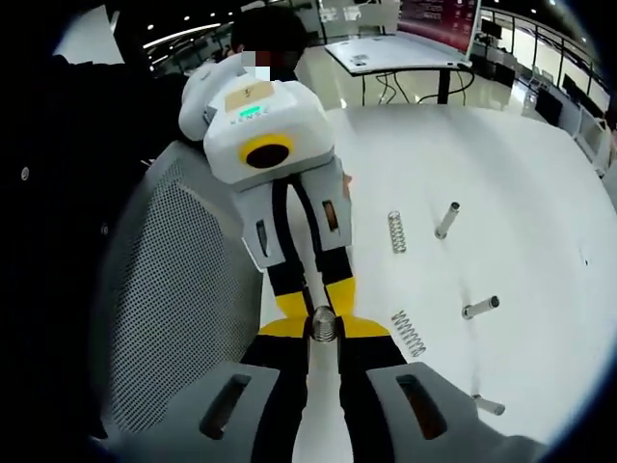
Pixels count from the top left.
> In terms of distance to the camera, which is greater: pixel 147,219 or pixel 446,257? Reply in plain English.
Pixel 446,257 is more distant.
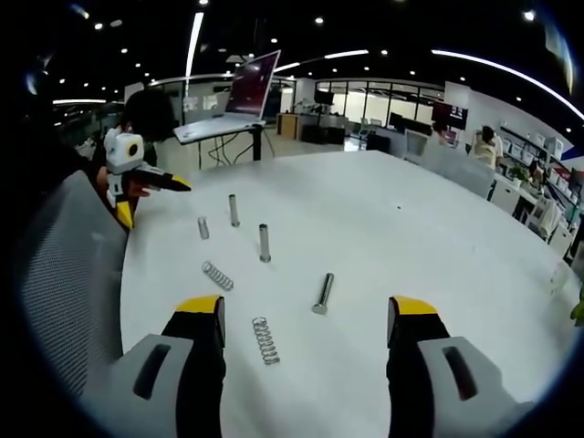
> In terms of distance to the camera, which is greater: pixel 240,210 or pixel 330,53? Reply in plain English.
Pixel 330,53 is more distant.
